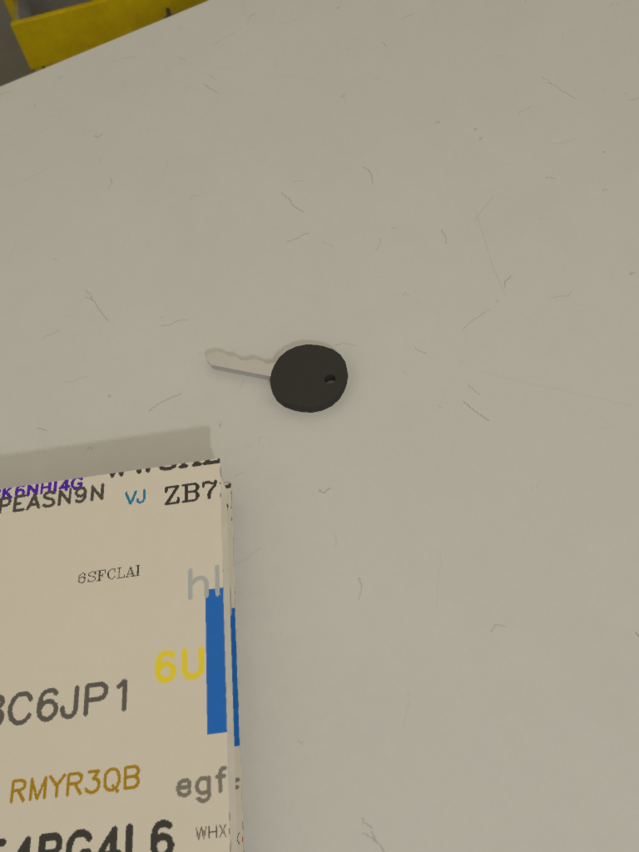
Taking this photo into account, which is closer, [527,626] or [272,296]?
[527,626]

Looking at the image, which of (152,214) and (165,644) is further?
(152,214)

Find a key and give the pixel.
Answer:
(294, 375)

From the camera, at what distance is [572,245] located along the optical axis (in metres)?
0.314

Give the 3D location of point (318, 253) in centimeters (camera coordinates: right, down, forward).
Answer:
(-0.1, -6.9, 32.8)

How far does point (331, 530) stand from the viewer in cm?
26.1

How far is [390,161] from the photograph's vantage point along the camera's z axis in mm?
352

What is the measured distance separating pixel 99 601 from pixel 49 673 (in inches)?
0.91

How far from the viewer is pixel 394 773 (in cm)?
22.0

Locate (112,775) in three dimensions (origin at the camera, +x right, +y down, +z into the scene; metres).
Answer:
(-0.053, 0.090, 0.212)

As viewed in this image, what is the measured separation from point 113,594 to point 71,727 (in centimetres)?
3.8

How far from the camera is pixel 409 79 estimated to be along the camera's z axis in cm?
38.1

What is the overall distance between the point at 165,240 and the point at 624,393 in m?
0.191

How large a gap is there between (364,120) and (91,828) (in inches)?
11.73

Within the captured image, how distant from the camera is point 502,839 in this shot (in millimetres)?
209

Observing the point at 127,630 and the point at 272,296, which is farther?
the point at 272,296

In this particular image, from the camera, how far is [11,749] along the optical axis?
219 millimetres

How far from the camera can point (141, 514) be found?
25.3 cm
